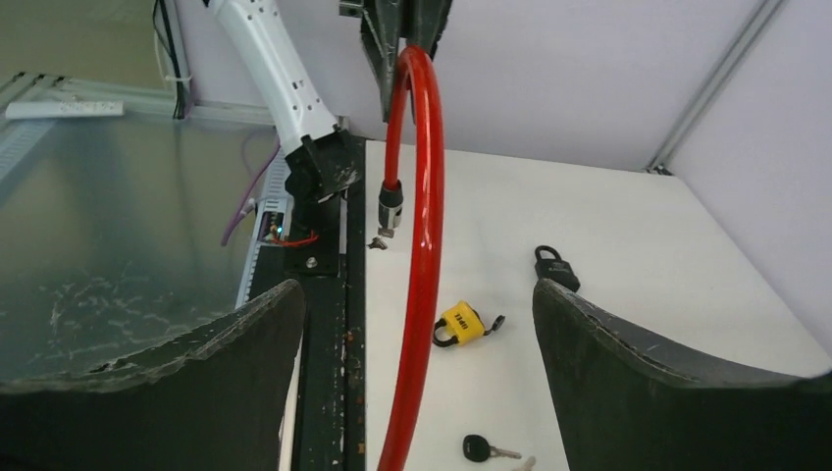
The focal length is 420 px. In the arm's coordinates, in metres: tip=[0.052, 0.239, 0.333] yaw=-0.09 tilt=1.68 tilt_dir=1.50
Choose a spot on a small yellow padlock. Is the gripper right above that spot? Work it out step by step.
Small yellow padlock: at (460, 321)
Spot straight below the gripper: (417, 286)
Error right in the picture: about 0.106 m
Error up in the picture: about 0.202 m, after correcting for the viewing angle (in raw pixels, the point is below the landing spot)
Picture right, in the arm's axes = (cos(yaw), sin(yaw)) = (cos(-0.09), sin(-0.09)) = (0.996, -0.090)
Picture up, in the arm's axes = (-sin(yaw), cos(yaw)) = (0.090, 0.996)
Move = error right * picture right + error up * picture up = 0.106 * (0.996, -0.090) + 0.202 * (0.090, 0.996) = (0.124, 0.192) m
Target = tip + move = (0.052, 0.239) + (0.124, 0.192) = (0.176, 0.431) m
Distance to move = sqrt(0.124^2 + 0.192^2) = 0.229 m
Lined up (within 0.02 m)? 0.229 >= 0.02, so no
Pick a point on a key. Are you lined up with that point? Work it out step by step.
Key: at (478, 450)
Spot straight below the gripper: (417, 286)
Error right in the picture: about 0.120 m
Error up in the picture: about 0.059 m, after correcting for the viewing angle (in raw pixels, the point is below the landing spot)
Picture right, in the arm's axes = (cos(yaw), sin(yaw)) = (cos(-0.09), sin(-0.09)) = (0.996, -0.090)
Picture up, in the arm's axes = (-sin(yaw), cos(yaw)) = (0.090, 0.996)
Move = error right * picture right + error up * picture up = 0.120 * (0.996, -0.090) + 0.059 * (0.090, 0.996) = (0.125, 0.048) m
Target = tip + move = (0.052, 0.239) + (0.125, 0.048) = (0.177, 0.287) m
Distance to move = sqrt(0.125^2 + 0.048^2) = 0.134 m
Lined up (within 0.02 m)? 0.134 >= 0.02, so no
